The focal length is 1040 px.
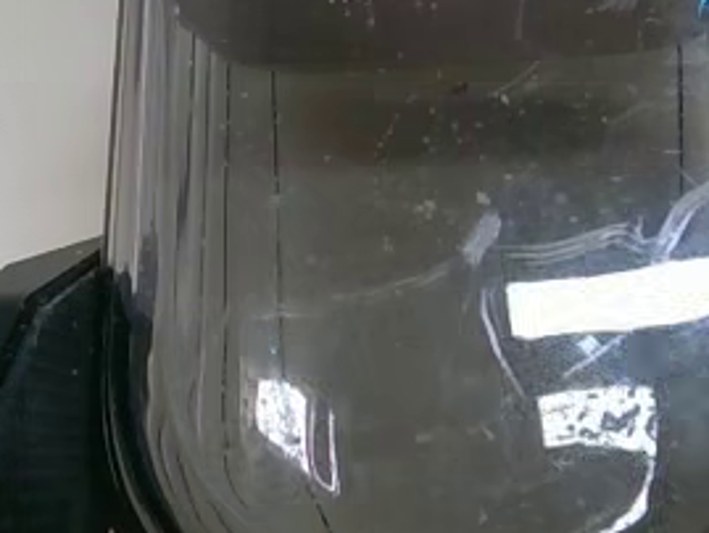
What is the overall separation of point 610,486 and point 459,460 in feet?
0.037

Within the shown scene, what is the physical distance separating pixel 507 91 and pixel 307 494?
37mm

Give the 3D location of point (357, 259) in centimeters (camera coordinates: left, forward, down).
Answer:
(0.0, 8.5, -0.1)

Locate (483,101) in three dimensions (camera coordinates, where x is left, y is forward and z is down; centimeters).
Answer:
(-1.1, 8.6, -1.4)

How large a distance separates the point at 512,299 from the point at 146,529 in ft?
0.114

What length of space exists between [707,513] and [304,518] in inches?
1.19

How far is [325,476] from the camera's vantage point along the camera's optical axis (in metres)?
0.081

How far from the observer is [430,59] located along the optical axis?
0.285 ft

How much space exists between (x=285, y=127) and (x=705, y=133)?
3.5cm

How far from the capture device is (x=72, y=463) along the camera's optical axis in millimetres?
85

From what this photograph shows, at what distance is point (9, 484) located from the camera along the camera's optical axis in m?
0.071

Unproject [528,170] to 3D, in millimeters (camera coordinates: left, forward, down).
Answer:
(-15, 85, -8)

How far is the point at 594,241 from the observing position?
0.270 feet

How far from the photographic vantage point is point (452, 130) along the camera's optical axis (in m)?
0.086

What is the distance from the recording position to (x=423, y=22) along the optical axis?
8.7cm

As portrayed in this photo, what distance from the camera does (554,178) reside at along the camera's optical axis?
84mm

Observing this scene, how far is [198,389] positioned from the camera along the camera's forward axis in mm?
83
